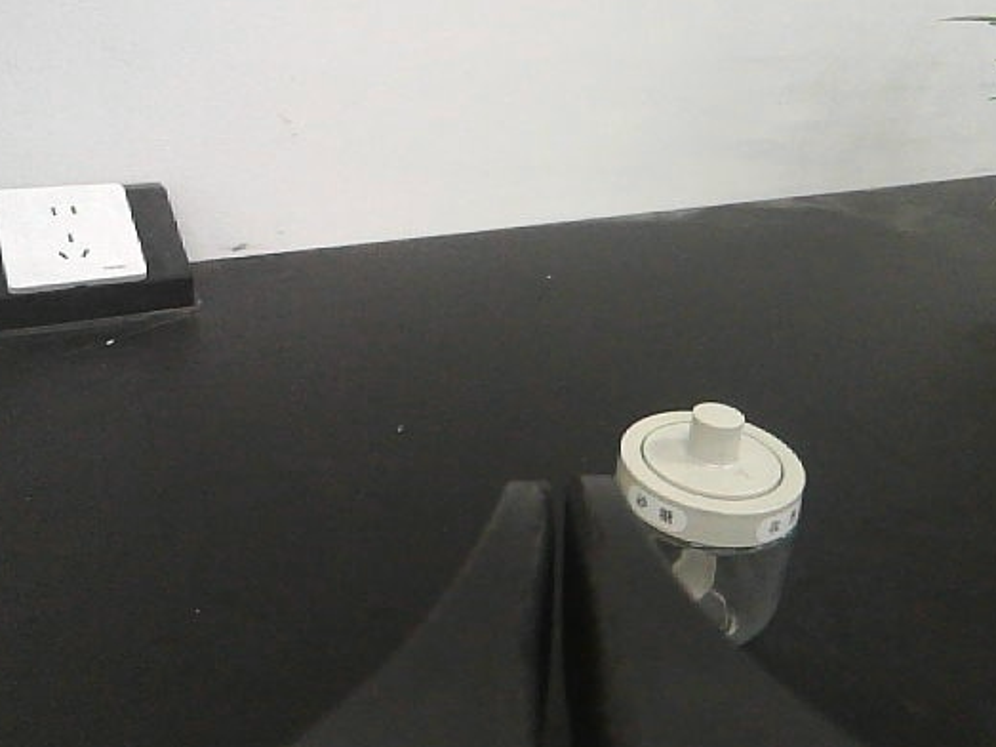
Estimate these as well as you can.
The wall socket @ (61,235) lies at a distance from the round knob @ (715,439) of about 19.5 inches.
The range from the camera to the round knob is 15.2 inches.
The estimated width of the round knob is 0.8 inches.
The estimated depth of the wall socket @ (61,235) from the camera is 25.5 inches.
